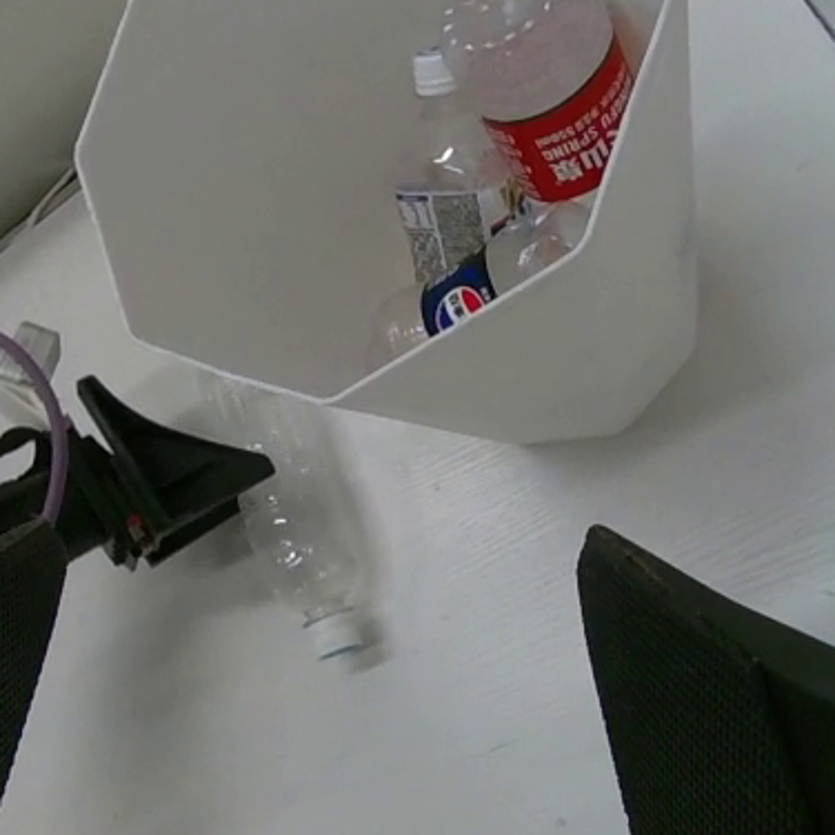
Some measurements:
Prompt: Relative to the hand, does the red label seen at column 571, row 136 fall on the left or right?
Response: right

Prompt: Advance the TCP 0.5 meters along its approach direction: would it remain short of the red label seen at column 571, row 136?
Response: no

